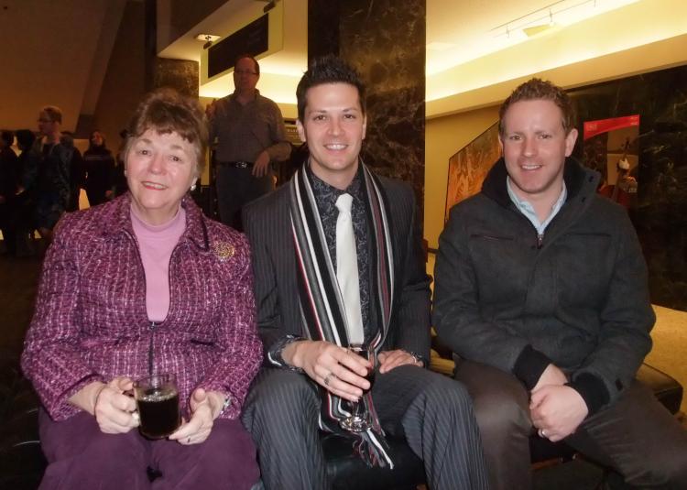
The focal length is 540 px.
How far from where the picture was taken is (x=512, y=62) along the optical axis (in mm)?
7504

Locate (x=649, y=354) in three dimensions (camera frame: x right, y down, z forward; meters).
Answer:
(2.22, 0.80, 3.91)

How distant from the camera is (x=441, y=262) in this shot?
2121 millimetres

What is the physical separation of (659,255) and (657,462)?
450 centimetres

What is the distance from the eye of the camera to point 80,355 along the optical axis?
162cm

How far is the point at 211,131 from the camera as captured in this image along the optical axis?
4.96 m

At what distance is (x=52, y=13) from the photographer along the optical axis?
12289 millimetres

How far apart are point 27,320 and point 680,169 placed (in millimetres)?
5706

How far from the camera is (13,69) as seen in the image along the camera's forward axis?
13.8 meters

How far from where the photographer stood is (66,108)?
53.8ft

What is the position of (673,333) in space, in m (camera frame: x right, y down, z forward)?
(2.78, 0.75, 4.54)

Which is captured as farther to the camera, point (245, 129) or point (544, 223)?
point (245, 129)

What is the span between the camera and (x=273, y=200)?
2029mm

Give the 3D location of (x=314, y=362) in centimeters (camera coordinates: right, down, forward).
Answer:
(-9, 35, 160)

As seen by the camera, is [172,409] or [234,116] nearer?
[172,409]

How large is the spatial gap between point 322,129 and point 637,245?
124 cm

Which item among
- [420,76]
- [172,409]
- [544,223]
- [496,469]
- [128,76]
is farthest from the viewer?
[128,76]

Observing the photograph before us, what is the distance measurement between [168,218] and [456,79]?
7978mm

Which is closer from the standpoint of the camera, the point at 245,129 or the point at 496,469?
the point at 496,469

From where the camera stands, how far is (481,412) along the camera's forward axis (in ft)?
5.61

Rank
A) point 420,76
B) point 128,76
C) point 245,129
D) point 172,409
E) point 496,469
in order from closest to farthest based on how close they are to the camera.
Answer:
point 172,409
point 496,469
point 420,76
point 245,129
point 128,76

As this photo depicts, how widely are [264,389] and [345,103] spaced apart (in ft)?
3.47

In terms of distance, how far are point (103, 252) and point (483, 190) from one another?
4.53 feet
